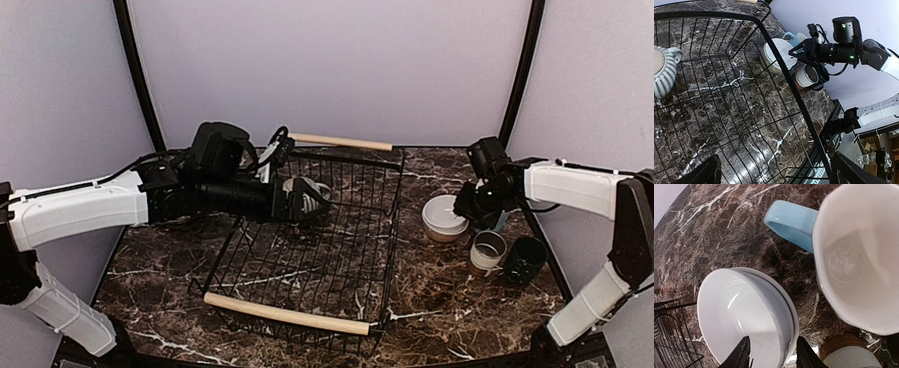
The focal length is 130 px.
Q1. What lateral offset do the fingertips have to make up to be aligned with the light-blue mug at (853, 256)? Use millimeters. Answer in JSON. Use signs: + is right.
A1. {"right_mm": 95}

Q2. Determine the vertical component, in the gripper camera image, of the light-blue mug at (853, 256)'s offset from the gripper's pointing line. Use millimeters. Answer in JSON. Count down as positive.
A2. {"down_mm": -50}

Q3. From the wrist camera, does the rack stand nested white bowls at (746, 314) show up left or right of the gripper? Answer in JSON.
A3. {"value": "left"}

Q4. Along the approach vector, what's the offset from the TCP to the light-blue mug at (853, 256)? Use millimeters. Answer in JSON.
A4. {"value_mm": 70}

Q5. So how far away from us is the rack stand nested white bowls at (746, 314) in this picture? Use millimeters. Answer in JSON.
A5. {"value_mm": 139}

